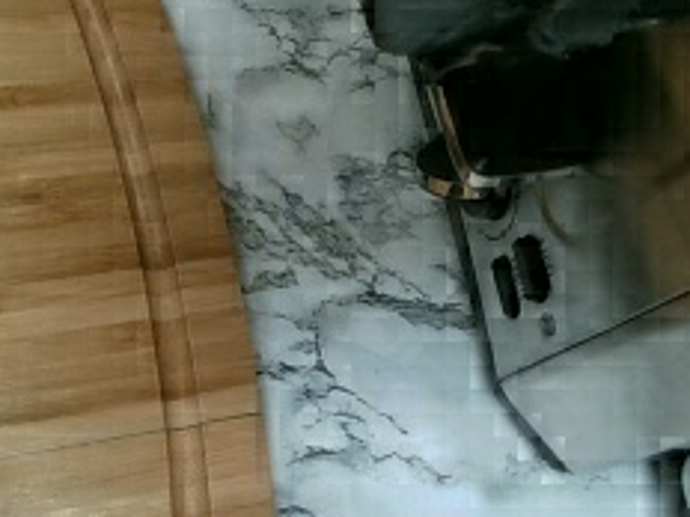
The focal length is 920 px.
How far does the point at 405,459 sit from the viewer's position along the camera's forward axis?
0.872 ft

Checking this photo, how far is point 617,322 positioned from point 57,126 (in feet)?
0.52

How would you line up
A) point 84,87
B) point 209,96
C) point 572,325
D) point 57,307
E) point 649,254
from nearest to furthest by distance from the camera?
point 649,254
point 572,325
point 57,307
point 84,87
point 209,96

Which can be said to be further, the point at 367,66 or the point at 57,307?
the point at 367,66

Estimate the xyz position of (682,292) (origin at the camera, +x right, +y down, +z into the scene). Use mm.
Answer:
(63, 6, 175)

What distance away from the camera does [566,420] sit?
0.759 ft

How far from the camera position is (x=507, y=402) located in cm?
27.7

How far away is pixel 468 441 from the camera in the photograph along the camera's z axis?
0.27 m

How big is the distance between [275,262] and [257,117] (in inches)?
1.92

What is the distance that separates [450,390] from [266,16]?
136mm

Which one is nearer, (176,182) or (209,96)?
(176,182)

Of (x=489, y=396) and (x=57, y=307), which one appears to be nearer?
(x=57, y=307)

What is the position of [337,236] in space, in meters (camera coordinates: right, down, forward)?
(-0.002, -0.007, 0.283)

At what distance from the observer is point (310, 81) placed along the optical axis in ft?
0.98

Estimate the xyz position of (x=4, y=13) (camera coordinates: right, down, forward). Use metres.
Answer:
(-0.099, -0.072, 0.263)

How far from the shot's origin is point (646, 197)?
0.18 meters

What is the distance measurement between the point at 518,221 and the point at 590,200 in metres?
0.03

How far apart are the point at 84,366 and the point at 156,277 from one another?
0.101 ft

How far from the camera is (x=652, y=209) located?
0.585 feet

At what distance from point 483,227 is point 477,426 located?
64 mm

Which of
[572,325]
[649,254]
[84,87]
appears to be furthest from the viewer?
[84,87]

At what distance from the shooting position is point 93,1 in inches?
10.63

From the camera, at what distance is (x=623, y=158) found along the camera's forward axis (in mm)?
184
